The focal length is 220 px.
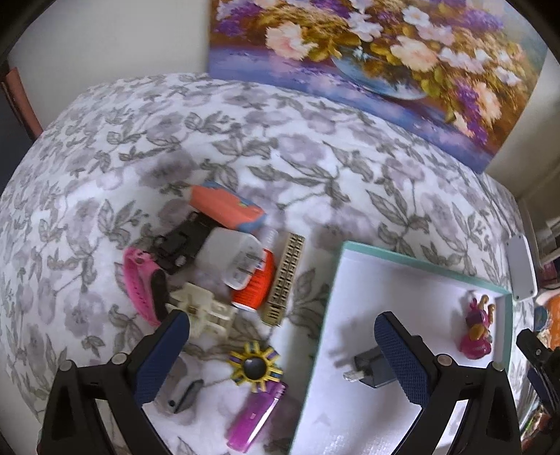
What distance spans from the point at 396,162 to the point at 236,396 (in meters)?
0.34

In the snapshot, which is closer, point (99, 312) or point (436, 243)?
point (99, 312)

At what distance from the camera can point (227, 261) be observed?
15.8 centimetres

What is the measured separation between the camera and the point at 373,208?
241 mm

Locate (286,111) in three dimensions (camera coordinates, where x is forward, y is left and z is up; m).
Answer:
(0.311, -0.010, 0.180)

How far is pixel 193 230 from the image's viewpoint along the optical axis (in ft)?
0.62

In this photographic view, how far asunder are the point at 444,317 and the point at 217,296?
245 millimetres

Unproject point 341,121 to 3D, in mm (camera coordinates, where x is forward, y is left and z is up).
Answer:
(313, -96, 168)

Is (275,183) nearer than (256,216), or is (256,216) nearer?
(256,216)

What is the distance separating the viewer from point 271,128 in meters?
0.29

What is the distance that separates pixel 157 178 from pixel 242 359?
22.3cm

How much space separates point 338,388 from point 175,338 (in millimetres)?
150

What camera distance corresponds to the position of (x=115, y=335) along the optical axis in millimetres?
153

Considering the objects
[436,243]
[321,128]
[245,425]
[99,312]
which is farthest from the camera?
[321,128]

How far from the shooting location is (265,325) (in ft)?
0.58

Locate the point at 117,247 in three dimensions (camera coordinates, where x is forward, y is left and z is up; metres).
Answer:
(0.194, 0.176, -0.017)

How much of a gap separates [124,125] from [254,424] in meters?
0.45

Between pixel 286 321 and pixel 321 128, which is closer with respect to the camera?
pixel 286 321

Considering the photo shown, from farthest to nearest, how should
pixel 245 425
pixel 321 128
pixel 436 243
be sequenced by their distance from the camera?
pixel 321 128 > pixel 436 243 > pixel 245 425

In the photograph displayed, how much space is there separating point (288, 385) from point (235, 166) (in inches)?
9.13

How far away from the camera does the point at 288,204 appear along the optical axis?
0.757 feet

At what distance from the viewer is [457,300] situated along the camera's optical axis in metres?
0.20

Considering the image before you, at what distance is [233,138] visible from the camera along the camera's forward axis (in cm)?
25.3
